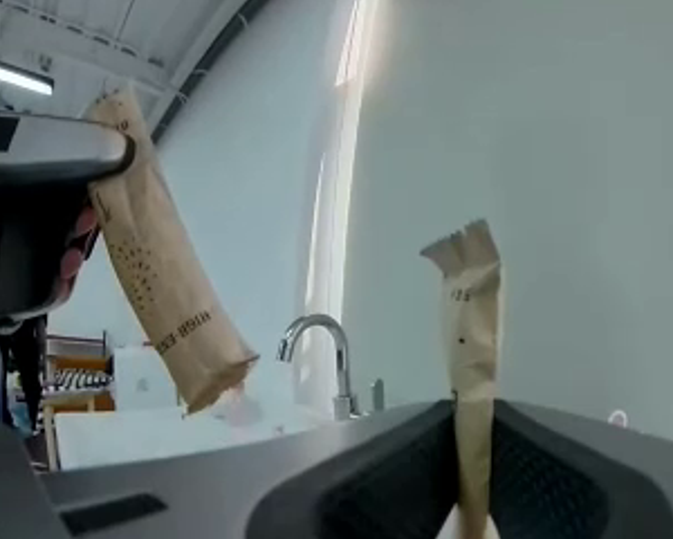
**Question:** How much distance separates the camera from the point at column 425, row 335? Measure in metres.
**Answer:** 0.818 m

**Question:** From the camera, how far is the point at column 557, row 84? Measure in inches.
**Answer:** 22.6 in

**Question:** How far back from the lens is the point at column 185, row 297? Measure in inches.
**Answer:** 6.7 in

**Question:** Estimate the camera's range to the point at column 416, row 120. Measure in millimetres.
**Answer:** 902 mm

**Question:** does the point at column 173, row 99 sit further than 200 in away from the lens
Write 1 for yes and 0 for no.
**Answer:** 0

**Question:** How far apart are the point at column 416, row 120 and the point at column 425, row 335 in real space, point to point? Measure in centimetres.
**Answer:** 60.3 cm

